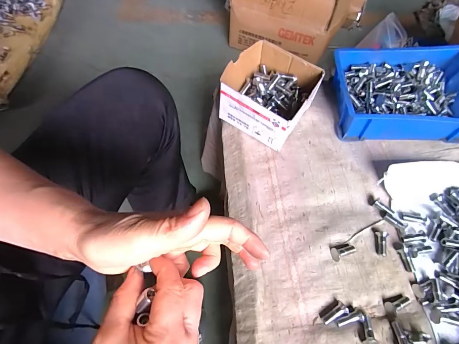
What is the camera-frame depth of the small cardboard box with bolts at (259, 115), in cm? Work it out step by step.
Edge pixels: (288, 51), (242, 131)
True size across the line of sight ≈ 16.5 cm
Size in the image = sqrt((288 - 242)^2 + (131 - 51)^2) = 92 px
Focal length ≈ 280 px
Distance = focal length * true size / size in the image = 280 * 16.5 / 92 = 50.2 cm
